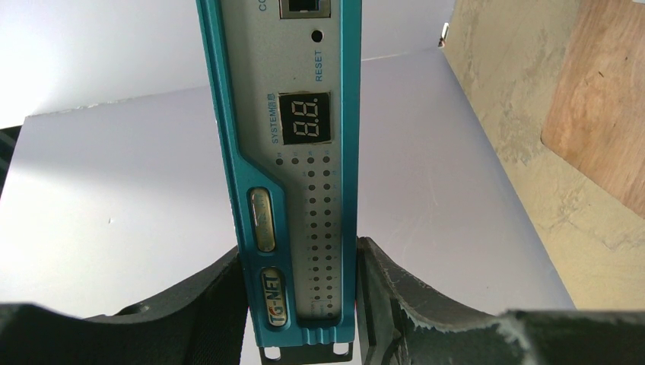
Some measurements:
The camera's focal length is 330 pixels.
From the viewpoint of this photo, the spot at pixel (37, 245) is 56.7 cm away.
From the viewpoint of this photo, the spot at pixel (40, 96) is 67.3 cm away.
From the viewpoint of this photo, the spot at pixel (629, 164) is 30.6 cm away.
